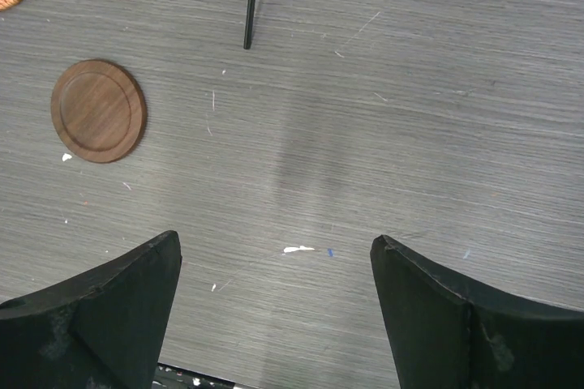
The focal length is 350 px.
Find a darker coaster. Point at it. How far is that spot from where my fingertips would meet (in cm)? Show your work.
Where the fingertips would meet: pixel (275, 241), depth ≈ 14.9 cm
Darker coaster: pixel (99, 110), depth ≈ 31.0 cm
Forward = object depth - fingertip depth = 31.0 - 14.9 = 16.1 cm
Right of the fingertips ≈ -15.9 cm
Down from the fingertips ≈ -9.7 cm
Total distance = √(forward² + right² + down²) = √(16.1² + (-15.9)² + (-9.7)²) = 24.6 cm
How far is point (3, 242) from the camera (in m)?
0.355
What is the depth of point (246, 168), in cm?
30.7
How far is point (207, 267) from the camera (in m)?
0.330
